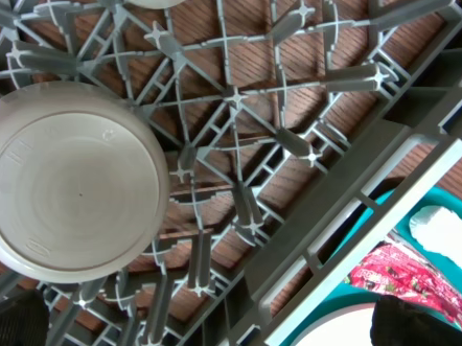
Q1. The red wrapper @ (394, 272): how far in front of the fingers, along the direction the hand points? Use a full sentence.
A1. The approach depth from the fingertips to the red wrapper @ (394, 272) is about 0.162 meters.

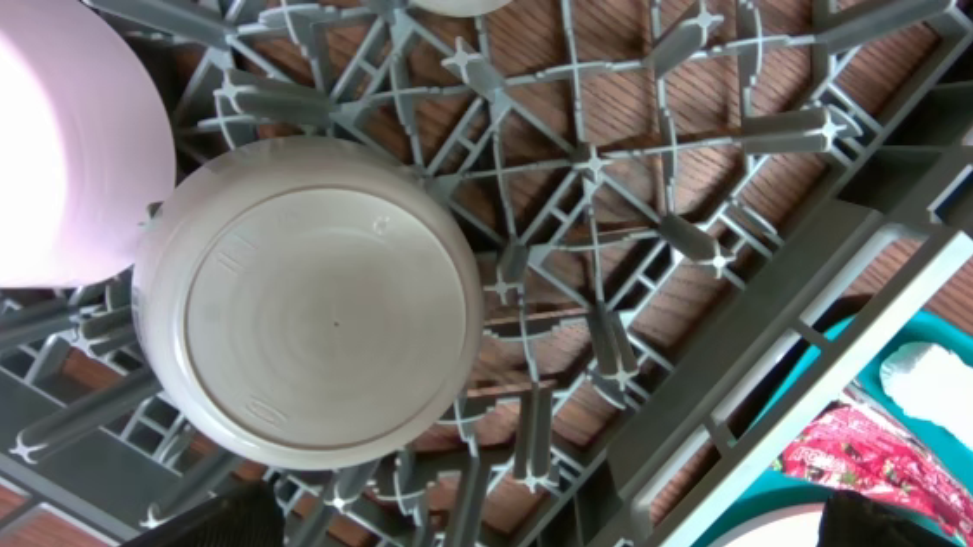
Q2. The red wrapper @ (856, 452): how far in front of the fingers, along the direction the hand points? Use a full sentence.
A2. The approach depth from the fingertips to the red wrapper @ (856, 452) is about 0.163 meters.

